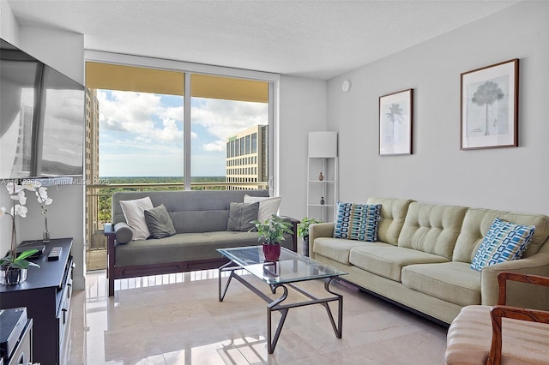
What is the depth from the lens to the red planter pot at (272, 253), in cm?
318.6
